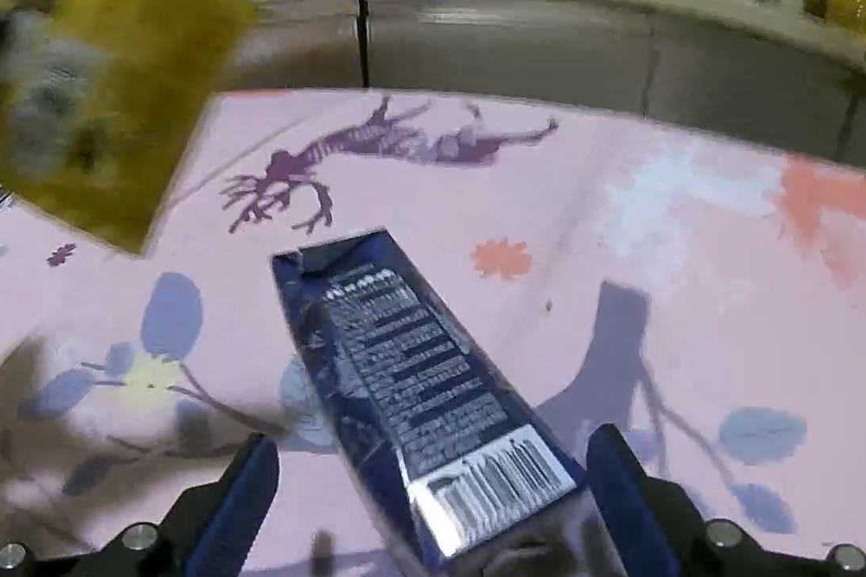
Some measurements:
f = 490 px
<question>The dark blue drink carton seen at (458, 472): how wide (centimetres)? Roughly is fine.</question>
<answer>4 centimetres</answer>
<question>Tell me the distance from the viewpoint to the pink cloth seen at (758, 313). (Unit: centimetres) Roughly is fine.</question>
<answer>20 centimetres</answer>
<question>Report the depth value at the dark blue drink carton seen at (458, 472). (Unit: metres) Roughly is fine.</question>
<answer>0.10 metres</answer>
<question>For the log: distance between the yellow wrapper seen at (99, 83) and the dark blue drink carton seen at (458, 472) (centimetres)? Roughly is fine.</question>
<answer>13 centimetres</answer>
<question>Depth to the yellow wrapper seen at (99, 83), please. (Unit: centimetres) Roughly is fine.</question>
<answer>9 centimetres</answer>
